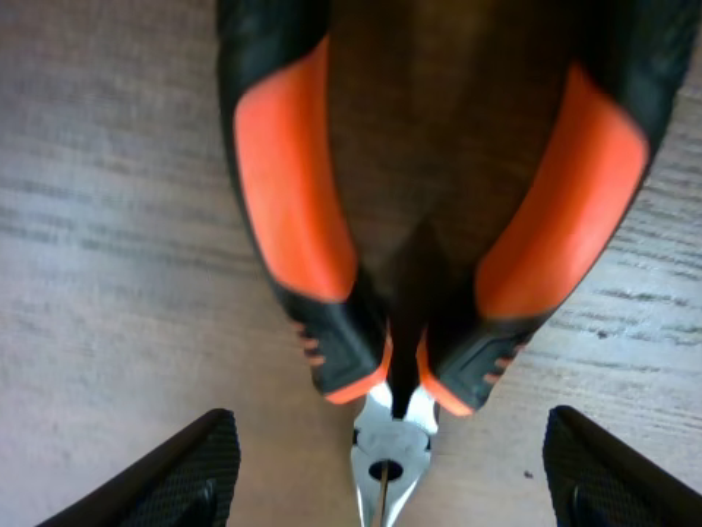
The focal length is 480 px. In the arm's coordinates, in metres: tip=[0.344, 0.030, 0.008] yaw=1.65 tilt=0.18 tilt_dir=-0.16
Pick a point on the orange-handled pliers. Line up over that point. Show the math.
Orange-handled pliers: at (629, 66)
Going straight down, the gripper lands at: (391, 408)
Offset right in the image ≈ 0.028 m
Offset up in the image ≈ 0.070 m
Image right, in the arm's axes = (cos(yaw), sin(yaw)) = (cos(1.65), sin(1.65)) = (-0.079, 0.997)
Image up, in the arm's axes = (-sin(yaw), cos(yaw)) = (-0.997, -0.079)
Move = offset right * image right + offset up * image up = 0.028 * (-0.079, 0.997) + 0.070 * (-0.997, -0.079) = (-0.072, 0.022) m
Target = tip + move = (0.344, 0.030) + (-0.072, 0.022) = (0.272, 0.052) m
Distance to move = sqrt((-0.072)^2 + 0.022^2) = 0.075 m
Lined up to begin with (within 0.02 m)? 0.075 >= 0.02, so no
